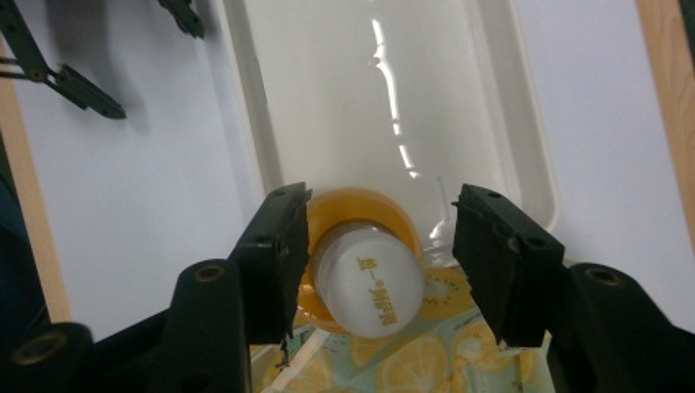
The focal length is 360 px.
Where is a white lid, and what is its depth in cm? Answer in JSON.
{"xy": [369, 280], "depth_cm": 12.2}
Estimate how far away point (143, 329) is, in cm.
6.4
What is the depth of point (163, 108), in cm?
25.4
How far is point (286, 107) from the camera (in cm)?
26.4
